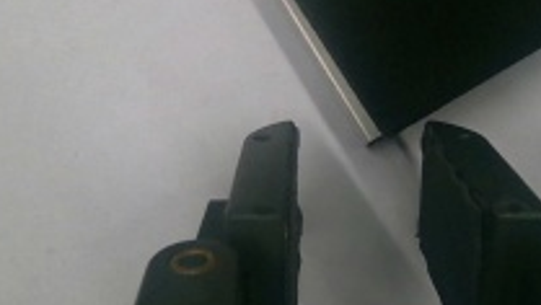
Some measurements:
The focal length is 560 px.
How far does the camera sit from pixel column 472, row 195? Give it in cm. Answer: The camera sees pixel column 472, row 195 at a depth of 7.2 centimetres.
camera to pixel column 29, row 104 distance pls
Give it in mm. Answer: Seen from the camera, pixel column 29, row 104 lies at a depth of 121 millimetres.
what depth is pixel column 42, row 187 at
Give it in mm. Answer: The depth of pixel column 42, row 187 is 118 millimetres.
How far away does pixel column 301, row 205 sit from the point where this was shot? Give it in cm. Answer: Pixel column 301, row 205 lies at roughly 11.2 centimetres from the camera.
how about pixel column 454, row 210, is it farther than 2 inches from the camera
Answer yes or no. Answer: Yes
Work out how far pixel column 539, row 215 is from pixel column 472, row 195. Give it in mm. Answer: The straight-line distance between pixel column 539, row 215 and pixel column 472, row 195 is 9 millimetres.
